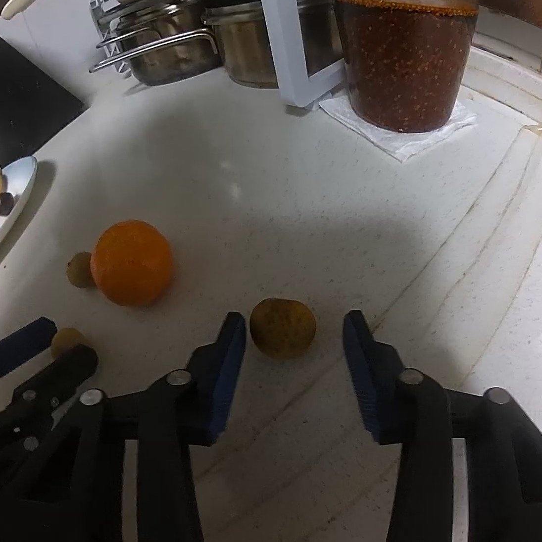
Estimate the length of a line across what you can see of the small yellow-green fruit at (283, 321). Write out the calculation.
Actual size ≈ 2.5 cm
Edges: (279, 359), (286, 299)
Apparent size = √((286 - 279)² + (359 - 299)²) = 60 px
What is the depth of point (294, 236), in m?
0.167
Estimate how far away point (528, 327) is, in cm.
11.4
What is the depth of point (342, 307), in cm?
13.9
